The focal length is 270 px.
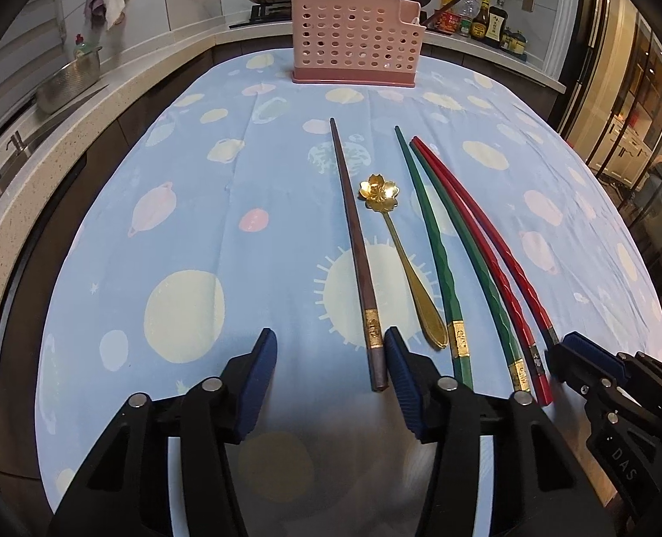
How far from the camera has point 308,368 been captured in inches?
4.62

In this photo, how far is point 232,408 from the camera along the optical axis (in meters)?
0.069

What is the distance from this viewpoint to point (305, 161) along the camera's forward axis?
0.196 meters

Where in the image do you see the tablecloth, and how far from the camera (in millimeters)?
(198, 225), 159 millimeters

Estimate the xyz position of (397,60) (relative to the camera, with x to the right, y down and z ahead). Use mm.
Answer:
(95, -294, 284)

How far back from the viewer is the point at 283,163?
0.194m

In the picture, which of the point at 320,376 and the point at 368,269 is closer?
the point at 320,376

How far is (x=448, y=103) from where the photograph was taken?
0.292 metres

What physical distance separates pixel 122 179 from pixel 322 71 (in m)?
0.285

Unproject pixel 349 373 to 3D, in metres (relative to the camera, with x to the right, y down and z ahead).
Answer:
(0.009, 0.049, 0.117)

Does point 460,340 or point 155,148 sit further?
point 155,148

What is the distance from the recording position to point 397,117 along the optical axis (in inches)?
9.78

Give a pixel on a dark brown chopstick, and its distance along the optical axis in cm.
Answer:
(355, 247), 15.4 cm

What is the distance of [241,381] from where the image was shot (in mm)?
80

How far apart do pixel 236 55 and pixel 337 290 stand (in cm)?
84.3

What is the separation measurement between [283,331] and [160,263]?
0.092m

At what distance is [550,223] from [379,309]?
0.188 meters

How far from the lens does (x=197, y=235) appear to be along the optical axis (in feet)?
0.507
